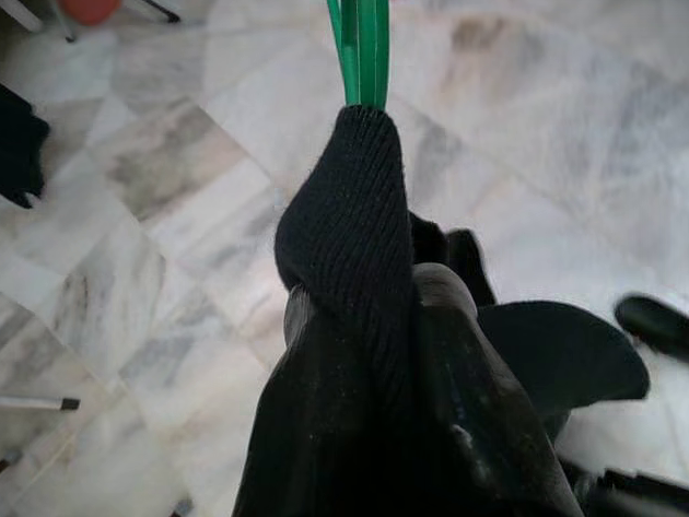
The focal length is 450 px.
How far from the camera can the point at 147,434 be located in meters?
0.873

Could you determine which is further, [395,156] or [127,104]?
[127,104]

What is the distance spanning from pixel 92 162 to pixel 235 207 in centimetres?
45.2

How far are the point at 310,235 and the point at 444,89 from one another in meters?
0.922

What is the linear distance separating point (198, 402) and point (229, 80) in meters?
0.735

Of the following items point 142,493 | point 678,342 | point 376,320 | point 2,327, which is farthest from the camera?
point 2,327

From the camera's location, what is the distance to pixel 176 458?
84.1cm

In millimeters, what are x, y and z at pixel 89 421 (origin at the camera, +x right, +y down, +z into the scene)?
(-533, 340, 920)

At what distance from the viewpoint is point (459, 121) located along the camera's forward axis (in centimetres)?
86.9

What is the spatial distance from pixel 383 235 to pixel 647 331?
73.4 cm

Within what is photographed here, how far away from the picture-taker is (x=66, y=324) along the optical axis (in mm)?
1007

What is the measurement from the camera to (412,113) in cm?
90.3

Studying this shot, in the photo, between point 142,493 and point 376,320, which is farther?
point 142,493

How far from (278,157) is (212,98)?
0.256 m

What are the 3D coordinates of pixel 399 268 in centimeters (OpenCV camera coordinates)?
(0.9, 0.2, 7.0)

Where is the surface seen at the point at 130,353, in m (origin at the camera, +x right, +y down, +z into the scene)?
(-0.454, 0.202, 0.936)

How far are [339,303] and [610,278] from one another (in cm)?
77.0

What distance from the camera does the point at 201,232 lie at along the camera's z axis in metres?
0.966

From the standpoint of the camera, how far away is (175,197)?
39.78 inches

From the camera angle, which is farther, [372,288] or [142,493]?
[142,493]

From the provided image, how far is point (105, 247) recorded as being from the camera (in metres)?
1.033

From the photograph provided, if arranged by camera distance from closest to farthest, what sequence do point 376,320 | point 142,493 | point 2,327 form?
1. point 376,320
2. point 142,493
3. point 2,327

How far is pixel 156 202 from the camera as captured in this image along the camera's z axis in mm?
1022
